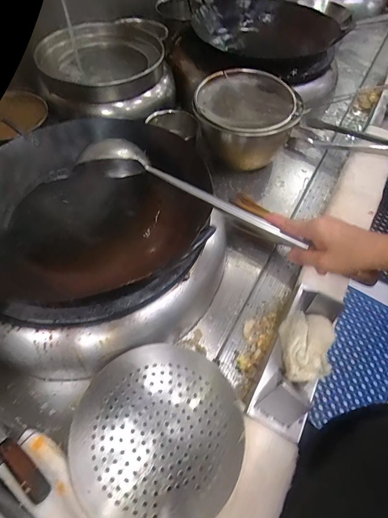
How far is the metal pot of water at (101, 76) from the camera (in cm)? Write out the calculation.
Edge pixels: (35, 67), (169, 67)
Actual span ≈ 35.9 cm
Apparent span = 169 − 35 = 134 px
Focal length ≈ 320 px
Distance from the camera = focal length × actual span ÷ apparent span = 320 × 35.9 ÷ 134 = 85.7 cm
